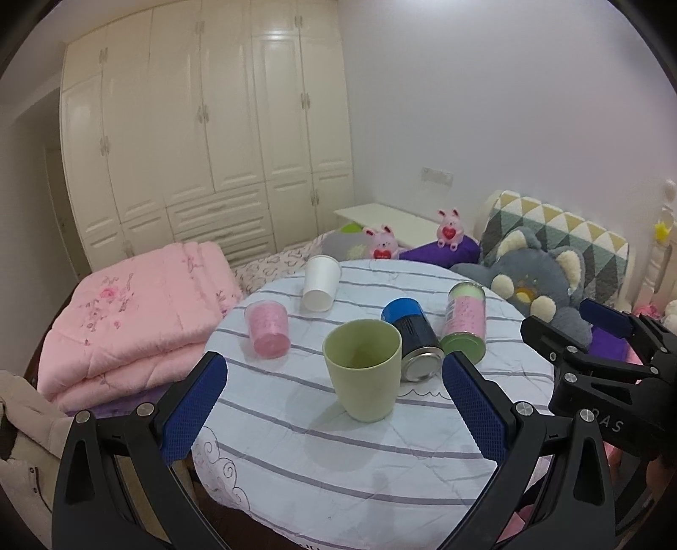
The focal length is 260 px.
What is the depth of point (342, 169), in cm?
210.6
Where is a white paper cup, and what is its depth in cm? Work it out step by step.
Location: (323, 270)
Edges: (318, 311), (325, 255)
Span in pixels = √((325 - 318)² + (311 - 255)²) = 56 px
Real span ≈ 10.6 cm
Distance from the camera = focal length × real span / span in pixels = 260 × 10.6 / 56 = 49.2 cm
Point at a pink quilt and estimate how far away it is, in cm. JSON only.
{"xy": [135, 327], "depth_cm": 66.9}
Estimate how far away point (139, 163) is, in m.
1.321
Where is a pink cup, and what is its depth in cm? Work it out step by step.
Location: (266, 317)
Edges: (263, 300), (273, 358)
Span in pixels = √((273 - 263)² + (358 - 300)²) = 59 px
Real span ≈ 8.6 cm
Distance from the camera = focal length × real span / span in pixels = 260 × 8.6 / 59 = 37.9 cm
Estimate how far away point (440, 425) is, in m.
0.245
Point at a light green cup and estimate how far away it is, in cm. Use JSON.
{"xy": [363, 350], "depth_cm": 28.9}
